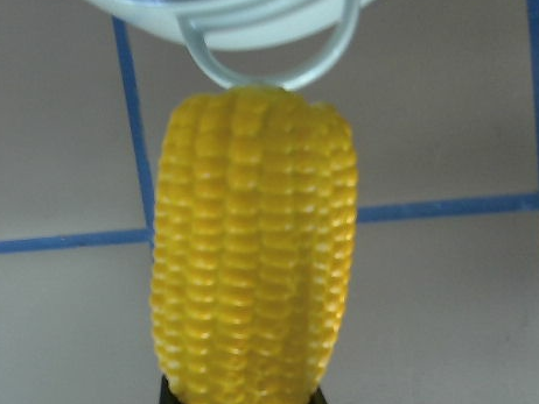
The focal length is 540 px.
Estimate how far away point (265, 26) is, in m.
0.220
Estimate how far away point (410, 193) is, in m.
0.313
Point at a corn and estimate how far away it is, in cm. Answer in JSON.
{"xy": [257, 178], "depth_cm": 12.6}
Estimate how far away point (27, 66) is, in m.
0.363
